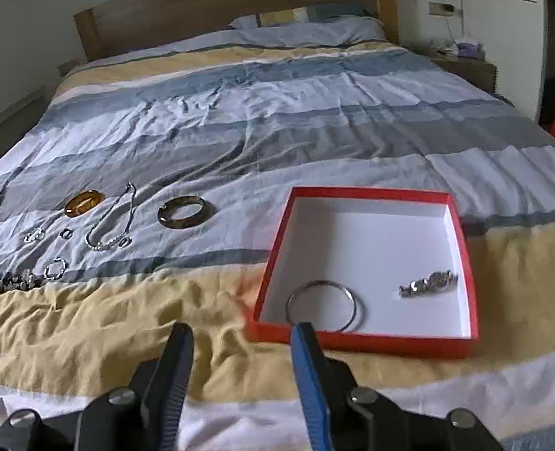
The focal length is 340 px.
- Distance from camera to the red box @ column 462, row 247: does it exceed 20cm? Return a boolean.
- true
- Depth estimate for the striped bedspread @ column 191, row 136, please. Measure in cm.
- Roughly 71.1cm.
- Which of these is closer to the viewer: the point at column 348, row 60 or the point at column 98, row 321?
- Pretty sure it's the point at column 98, row 321.
